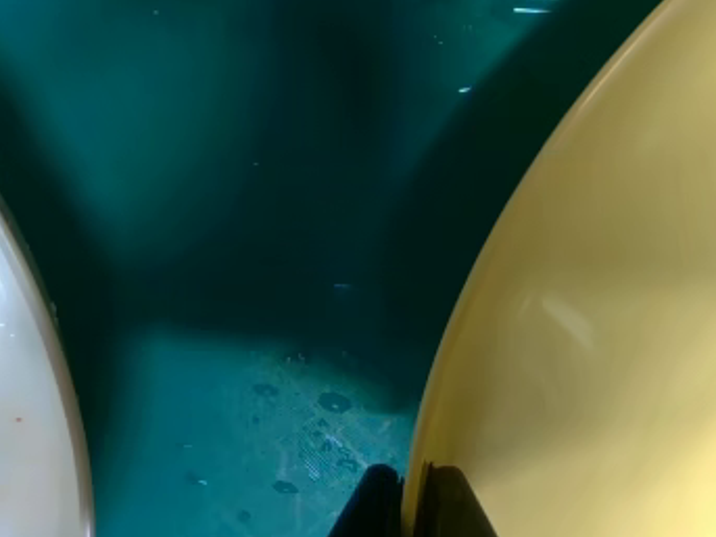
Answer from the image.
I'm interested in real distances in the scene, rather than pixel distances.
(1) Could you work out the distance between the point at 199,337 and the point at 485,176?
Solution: about 0.049 m
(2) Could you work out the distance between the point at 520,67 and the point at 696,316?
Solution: about 0.044 m
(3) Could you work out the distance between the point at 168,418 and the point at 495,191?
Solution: about 0.063 m
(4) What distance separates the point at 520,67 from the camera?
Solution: about 0.090 m
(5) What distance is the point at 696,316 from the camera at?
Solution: about 0.095 m
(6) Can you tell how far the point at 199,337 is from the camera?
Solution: about 0.106 m
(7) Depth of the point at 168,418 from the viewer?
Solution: about 0.111 m
